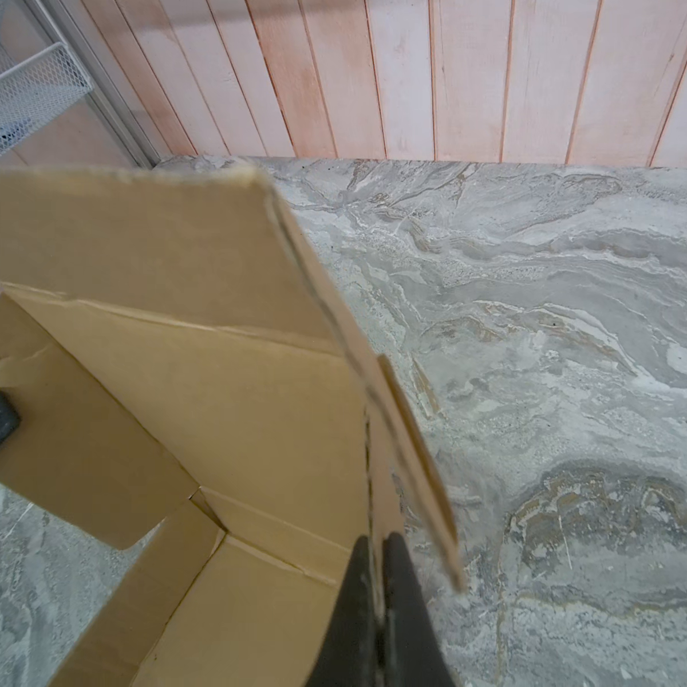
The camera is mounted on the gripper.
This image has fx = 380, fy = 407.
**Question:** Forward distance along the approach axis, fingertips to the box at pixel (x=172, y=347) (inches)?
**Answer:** Around 1.7 in to go.

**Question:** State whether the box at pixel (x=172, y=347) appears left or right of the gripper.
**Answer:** Going by the photo, left.

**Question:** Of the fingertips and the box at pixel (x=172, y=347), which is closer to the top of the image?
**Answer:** The box at pixel (x=172, y=347) is closer to the top edge than the fingertips.

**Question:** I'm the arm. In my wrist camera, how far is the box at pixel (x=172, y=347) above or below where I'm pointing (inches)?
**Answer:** Target offset 1.3 in up.

